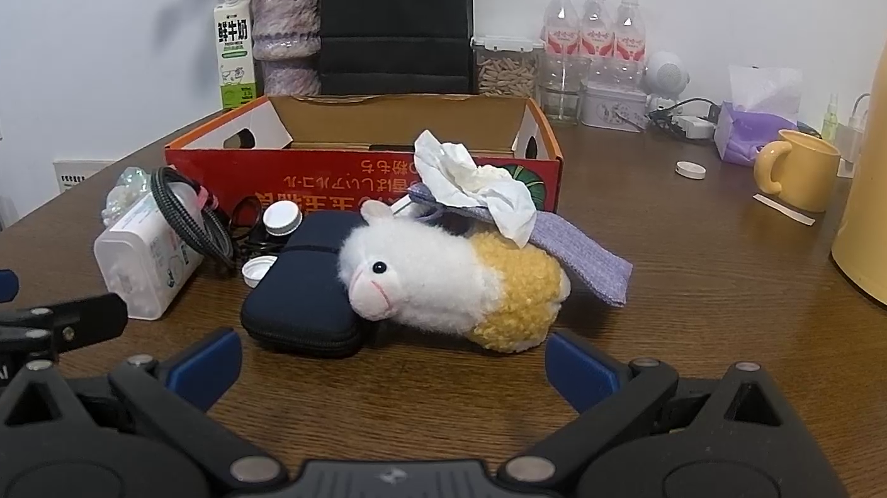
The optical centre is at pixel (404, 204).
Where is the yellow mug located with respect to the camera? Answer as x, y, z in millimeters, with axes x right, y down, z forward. [469, -70, 418]
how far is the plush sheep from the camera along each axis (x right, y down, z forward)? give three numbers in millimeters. [46, 34, 223]
